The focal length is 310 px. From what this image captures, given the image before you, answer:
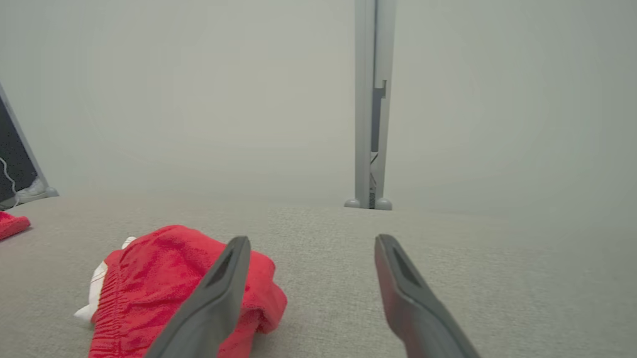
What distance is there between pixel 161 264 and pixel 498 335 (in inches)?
9.84

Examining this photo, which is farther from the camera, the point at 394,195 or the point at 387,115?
the point at 394,195

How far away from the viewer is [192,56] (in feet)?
2.320

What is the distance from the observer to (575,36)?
0.551 m

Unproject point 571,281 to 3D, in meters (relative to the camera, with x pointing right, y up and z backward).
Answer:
(0.236, -0.095, -0.282)

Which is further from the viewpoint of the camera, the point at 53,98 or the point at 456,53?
the point at 53,98

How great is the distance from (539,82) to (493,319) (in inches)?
20.48

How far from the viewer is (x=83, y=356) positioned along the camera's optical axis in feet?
0.708

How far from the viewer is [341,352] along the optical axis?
0.696 ft

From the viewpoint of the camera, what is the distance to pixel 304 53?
0.658m

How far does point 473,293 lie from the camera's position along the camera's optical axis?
0.267 meters

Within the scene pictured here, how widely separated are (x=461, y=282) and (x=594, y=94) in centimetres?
52.5

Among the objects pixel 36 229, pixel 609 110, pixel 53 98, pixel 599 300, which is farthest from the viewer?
pixel 53 98

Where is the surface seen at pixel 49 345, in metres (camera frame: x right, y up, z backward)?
(-0.221, -0.135, -0.226)

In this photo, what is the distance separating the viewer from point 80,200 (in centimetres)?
53.4

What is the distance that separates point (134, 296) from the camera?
18.6 centimetres

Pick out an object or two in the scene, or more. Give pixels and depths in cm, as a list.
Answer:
- garment (150, 292): 18.7 cm
